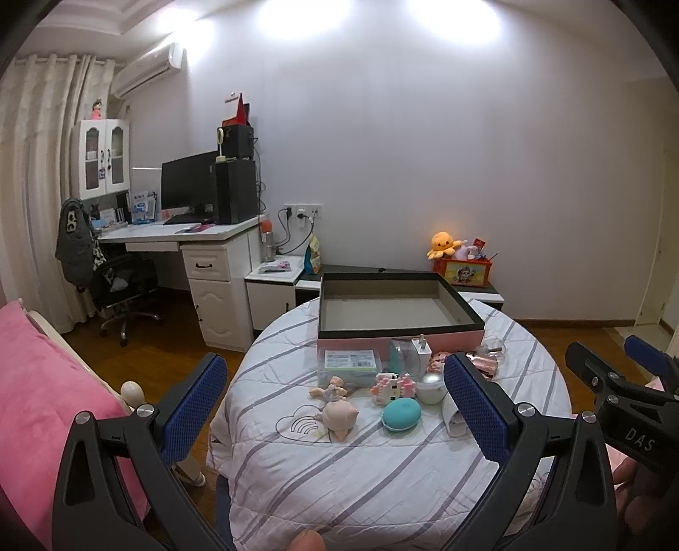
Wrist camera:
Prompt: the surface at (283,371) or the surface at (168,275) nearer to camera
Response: surface at (283,371)

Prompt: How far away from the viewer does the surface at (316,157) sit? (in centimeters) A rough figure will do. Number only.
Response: 146

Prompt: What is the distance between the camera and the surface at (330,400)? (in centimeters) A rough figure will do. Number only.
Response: 29

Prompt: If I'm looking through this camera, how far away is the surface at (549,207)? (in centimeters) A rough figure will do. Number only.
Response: 128

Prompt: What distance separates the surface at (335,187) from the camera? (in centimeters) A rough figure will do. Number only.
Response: 152

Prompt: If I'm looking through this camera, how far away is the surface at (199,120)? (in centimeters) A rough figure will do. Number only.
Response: 146

